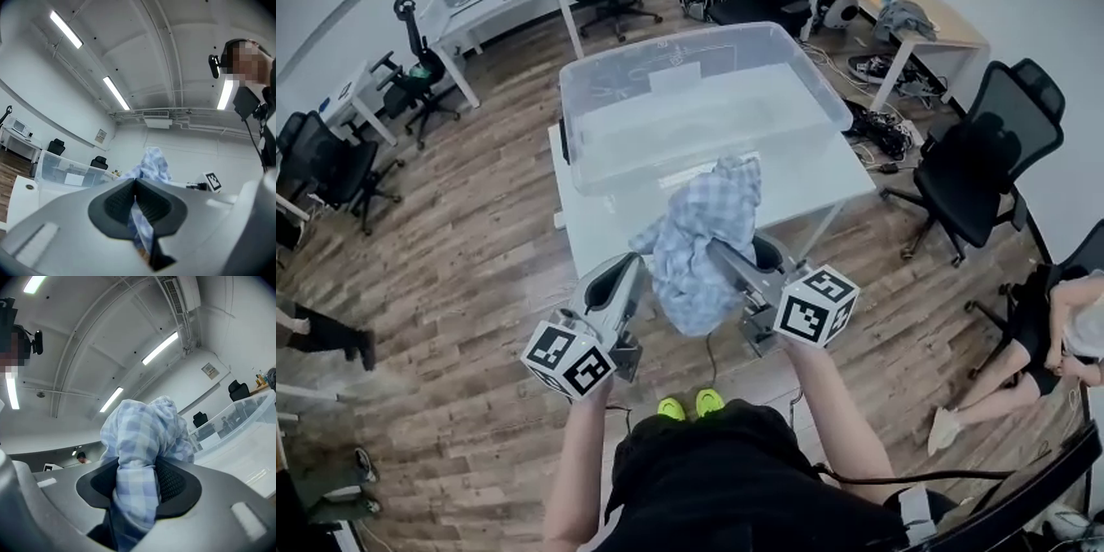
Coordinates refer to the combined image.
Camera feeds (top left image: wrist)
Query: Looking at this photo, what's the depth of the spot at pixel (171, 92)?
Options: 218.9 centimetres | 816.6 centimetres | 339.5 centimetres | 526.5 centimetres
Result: 218.9 centimetres
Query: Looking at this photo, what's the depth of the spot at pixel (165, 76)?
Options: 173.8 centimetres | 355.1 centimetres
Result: 173.8 centimetres
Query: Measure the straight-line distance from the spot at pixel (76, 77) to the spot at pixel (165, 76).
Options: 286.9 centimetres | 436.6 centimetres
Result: 286.9 centimetres
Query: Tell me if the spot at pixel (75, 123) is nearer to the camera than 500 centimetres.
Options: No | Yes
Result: Yes
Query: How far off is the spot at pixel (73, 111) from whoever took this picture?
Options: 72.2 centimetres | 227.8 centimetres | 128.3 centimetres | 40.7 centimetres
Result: 227.8 centimetres
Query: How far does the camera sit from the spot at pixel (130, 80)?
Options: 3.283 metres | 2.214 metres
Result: 2.214 metres
